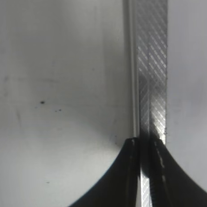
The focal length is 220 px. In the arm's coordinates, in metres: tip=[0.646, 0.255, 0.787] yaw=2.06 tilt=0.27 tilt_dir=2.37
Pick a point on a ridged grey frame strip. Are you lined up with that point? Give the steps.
Ridged grey frame strip: at (151, 65)
Where the gripper would land: (137, 156)
Offset right in the picture ≈ 0.004 m
Offset up in the picture ≈ 0.054 m
Picture right, in the arm's axes = (cos(yaw), sin(yaw)) = (cos(2.06), sin(2.06)) = (-0.470, 0.883)
Picture up, in the arm's axes = (-sin(yaw), cos(yaw)) = (-0.883, -0.470)
Move = offset right × picture right + offset up × picture up = 0.004 × (-0.470, 0.883) + 0.054 × (-0.883, -0.470) = (-0.050, -0.022) m
Target = tip + move = (0.646, 0.255) + (-0.050, -0.022) = (0.596, 0.233) m
Distance to move = √((-0.050)² + (-0.022)²) = 0.055 m
Lined up (within 0.02 m)? 0.055 ≥ 0.02, so no
